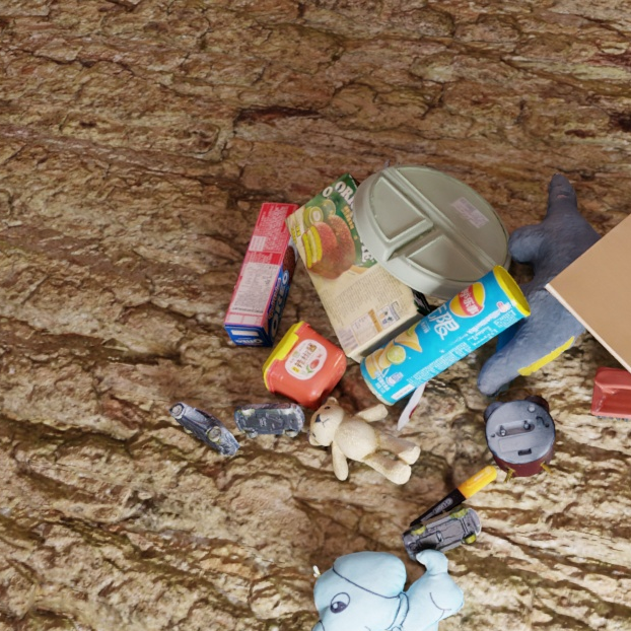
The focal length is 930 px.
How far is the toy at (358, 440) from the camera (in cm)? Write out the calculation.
Edge pixels: (309, 443), (417, 444)
Actual size ~ 12.9 cm
Size in the image = sqrt((417 - 309)**2 + (444 - 443)**2) = 108 px
Distance from the camera = focal length * actual size / size in the image = 930 * 12.9 / 108 = 111.1 cm
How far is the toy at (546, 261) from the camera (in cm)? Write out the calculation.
Edge pixels: (553, 174), (505, 389)
Actual size ~ 27.9 cm
Size in the image = sqrt((553 - 505)**2 + (389 - 174)**2) = 220 px
Distance from the camera = focal length * actual size / size in the image = 930 * 27.9 / 220 = 117.9 cm
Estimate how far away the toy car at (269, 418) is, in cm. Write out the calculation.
Edge pixels: (234, 420), (305, 419)
Actual size ~ 8.9 cm
Size in the image = sqrt((305 - 234)**2 + (420 - 419)**2) = 71 px
Distance from the camera = focal length * actual size / size in the image = 930 * 8.9 / 71 = 116.6 cm
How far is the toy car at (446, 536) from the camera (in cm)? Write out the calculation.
Edge pixels: (405, 549), (480, 519)
Actual size ~ 9.2 cm
Size in the image = sqrt((480 - 405)**2 + (549 - 519)**2) = 81 px
Distance from the camera = focal length * actual size / size in the image = 930 * 9.2 / 81 = 105.6 cm
